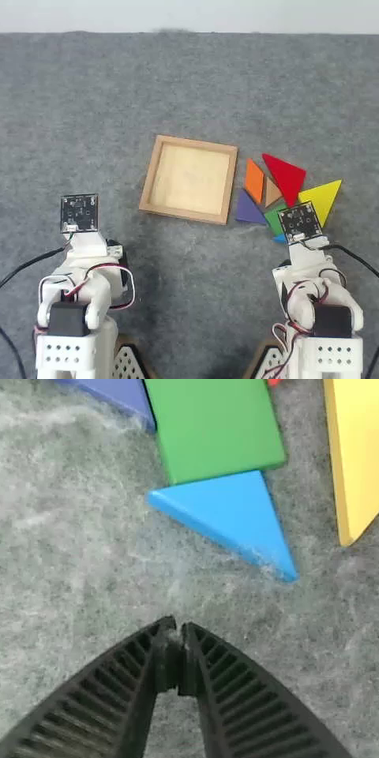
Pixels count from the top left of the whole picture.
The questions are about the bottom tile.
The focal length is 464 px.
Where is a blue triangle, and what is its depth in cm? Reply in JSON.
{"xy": [231, 517], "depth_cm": 12.9}
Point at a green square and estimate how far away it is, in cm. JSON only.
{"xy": [215, 413], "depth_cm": 13.2}
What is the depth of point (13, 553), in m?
0.128
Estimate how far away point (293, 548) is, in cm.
13.9
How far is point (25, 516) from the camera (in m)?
0.129
